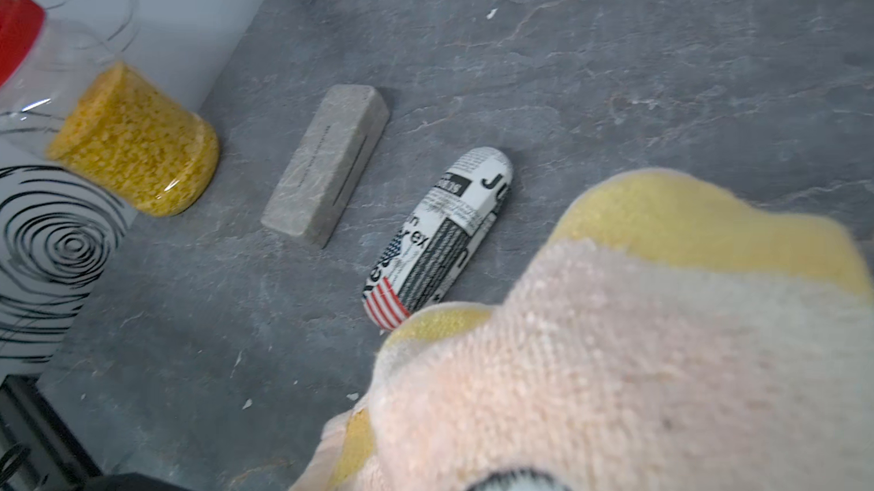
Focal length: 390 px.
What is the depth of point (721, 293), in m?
0.062
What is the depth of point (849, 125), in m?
0.245
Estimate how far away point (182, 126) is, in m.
0.468
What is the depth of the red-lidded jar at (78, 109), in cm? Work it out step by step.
Real size ≈ 12.6 cm
Edge pixels: (41, 157), (119, 58)
Size in the image = √((119 - 41)² + (157 - 58)²) = 126 px
Distance = focal length · real size / size in the image = 390 · 12.6 / 126 = 39.0 cm
